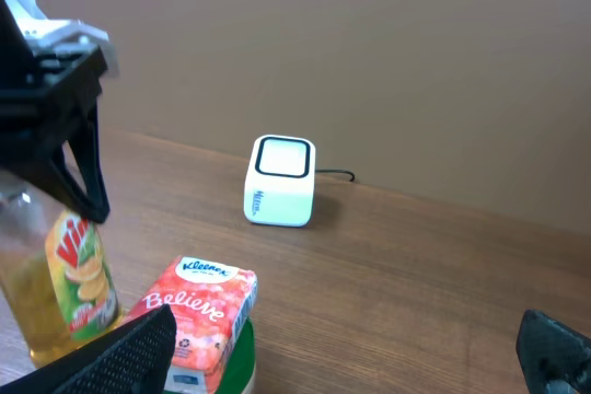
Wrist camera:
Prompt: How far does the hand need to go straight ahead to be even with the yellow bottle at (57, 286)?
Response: 8.9 centimeters

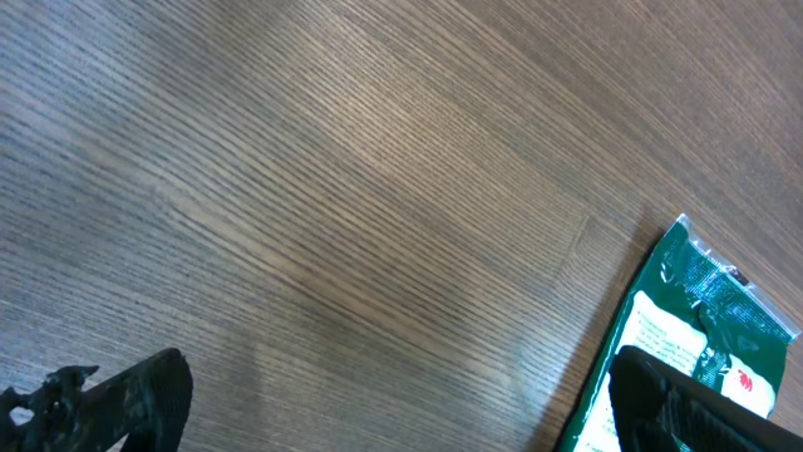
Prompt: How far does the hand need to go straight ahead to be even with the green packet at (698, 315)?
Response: 10.8 centimeters

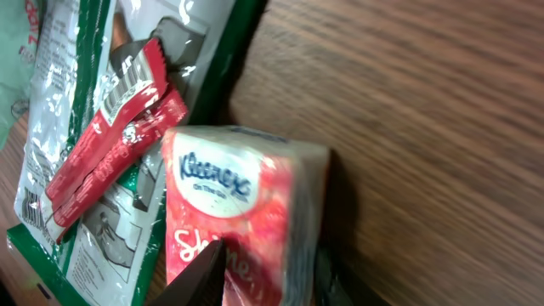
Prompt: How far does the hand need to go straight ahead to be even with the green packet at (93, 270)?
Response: 4.5 centimeters

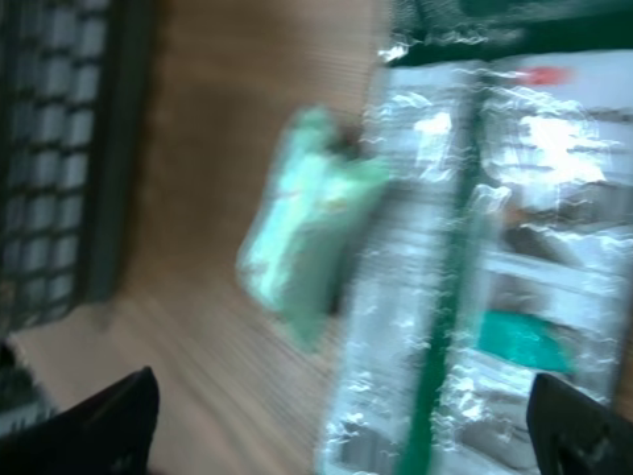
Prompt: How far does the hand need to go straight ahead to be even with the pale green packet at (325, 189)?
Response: 12.9 centimeters

